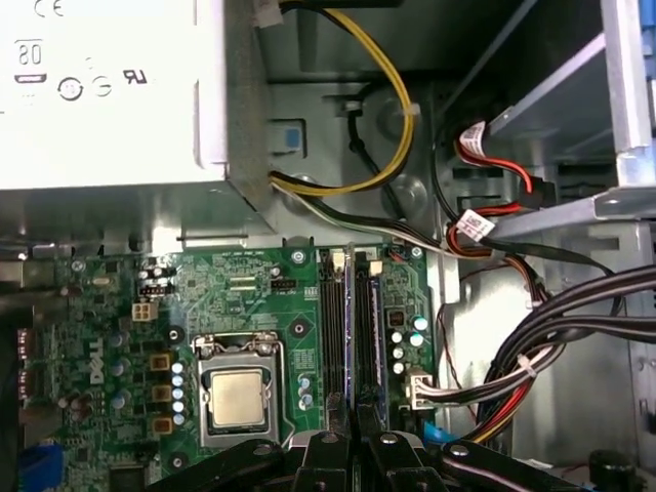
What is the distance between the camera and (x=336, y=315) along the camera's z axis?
0.795ft

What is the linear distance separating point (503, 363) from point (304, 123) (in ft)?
0.61

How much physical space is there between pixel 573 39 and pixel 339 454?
14.9 centimetres

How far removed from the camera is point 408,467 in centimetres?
8.9

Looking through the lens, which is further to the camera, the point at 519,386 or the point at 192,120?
the point at 519,386

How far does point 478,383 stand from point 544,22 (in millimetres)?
207

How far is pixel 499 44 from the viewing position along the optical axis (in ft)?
0.61

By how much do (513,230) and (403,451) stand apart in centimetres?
10.7

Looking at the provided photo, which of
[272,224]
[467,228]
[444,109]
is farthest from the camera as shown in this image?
[444,109]

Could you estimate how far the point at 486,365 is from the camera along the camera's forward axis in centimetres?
26.5

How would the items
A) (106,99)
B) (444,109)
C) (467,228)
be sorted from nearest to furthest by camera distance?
(106,99) < (467,228) < (444,109)

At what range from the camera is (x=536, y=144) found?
214 mm

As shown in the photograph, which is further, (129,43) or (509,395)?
(509,395)

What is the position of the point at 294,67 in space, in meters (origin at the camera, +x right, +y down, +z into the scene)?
(-0.020, -0.113, 0.248)

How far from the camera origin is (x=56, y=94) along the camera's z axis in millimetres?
107

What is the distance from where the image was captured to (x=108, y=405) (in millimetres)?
240

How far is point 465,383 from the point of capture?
262 millimetres

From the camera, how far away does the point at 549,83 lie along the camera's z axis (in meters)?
0.15

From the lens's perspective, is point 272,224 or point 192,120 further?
point 272,224

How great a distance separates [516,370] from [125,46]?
20.7 centimetres

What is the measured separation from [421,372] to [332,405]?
10.7 cm

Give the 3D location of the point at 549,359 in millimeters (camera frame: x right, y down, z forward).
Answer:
(106, 51, 191)

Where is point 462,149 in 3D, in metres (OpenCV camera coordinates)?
(0.070, -0.052, 0.207)
